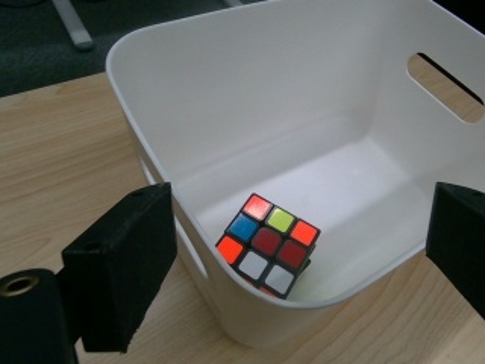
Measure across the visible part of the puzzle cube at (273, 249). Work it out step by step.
Actual size ≈ 5.7 cm
Opposite edges: (230, 223), (304, 268)
Apparent size = sqrt((304 - 230)^2 + (268 - 223)^2) = 87 px
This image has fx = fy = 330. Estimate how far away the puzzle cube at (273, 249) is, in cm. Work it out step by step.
Depth = focal length * actual size / apparent size = 330 * 5.7 / 87 = 21.6 cm
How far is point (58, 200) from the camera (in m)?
0.277
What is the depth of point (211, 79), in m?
0.242
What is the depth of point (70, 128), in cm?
32.1
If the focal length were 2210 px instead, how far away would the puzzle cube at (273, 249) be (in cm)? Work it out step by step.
Depth = focal length * actual size / apparent size = 2210 * 5.7 / 87 = 144.8 cm
